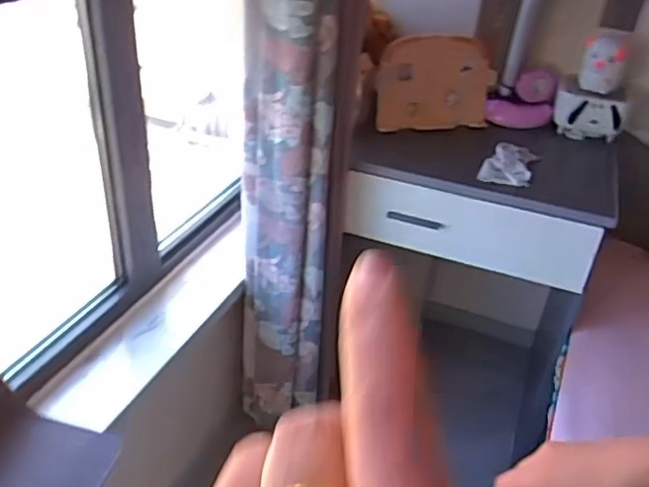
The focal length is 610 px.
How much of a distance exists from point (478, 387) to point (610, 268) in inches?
19.45

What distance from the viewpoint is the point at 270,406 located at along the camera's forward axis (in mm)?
1414

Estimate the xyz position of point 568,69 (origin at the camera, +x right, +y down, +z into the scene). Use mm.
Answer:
(533, -380, 1333)

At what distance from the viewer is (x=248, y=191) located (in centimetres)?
122.2

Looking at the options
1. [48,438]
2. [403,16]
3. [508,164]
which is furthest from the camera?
[403,16]

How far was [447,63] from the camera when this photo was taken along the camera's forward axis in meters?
1.28

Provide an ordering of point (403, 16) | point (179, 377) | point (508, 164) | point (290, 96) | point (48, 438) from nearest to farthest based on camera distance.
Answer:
point (48, 438)
point (290, 96)
point (508, 164)
point (179, 377)
point (403, 16)

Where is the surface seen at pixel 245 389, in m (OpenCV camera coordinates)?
(-0.190, 0.353, 1.483)

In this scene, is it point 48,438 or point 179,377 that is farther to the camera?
point 179,377

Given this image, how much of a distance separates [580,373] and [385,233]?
474 millimetres

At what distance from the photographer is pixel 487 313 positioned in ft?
5.80

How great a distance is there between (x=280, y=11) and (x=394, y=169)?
35.8 cm

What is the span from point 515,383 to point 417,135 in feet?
2.49

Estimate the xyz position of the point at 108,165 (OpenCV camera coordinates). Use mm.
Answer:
(-373, -134, 1060)

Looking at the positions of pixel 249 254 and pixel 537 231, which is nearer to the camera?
pixel 537 231

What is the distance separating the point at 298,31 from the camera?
39.67 inches

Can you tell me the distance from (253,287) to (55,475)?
1.679ft

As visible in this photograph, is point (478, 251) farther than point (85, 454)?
Yes

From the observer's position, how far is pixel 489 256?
1.18 m

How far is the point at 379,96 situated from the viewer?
4.174 ft

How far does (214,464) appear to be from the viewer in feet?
4.56

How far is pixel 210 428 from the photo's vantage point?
1.35 meters

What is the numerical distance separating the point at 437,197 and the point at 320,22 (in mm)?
390
